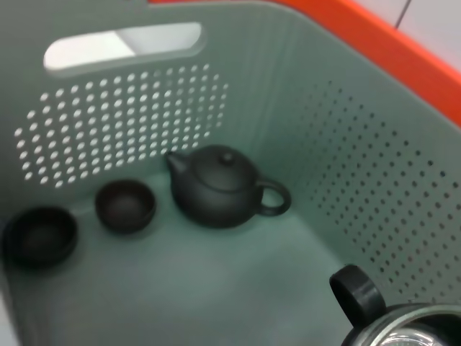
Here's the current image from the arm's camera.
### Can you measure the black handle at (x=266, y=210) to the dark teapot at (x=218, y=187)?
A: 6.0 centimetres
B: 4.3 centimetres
A

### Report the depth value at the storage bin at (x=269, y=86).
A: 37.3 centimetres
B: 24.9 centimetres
A

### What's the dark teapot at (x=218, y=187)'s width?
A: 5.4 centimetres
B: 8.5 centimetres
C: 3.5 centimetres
B

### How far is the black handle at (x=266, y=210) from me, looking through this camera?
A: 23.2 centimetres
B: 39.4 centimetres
B

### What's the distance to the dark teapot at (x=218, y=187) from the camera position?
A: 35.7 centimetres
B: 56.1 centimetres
A

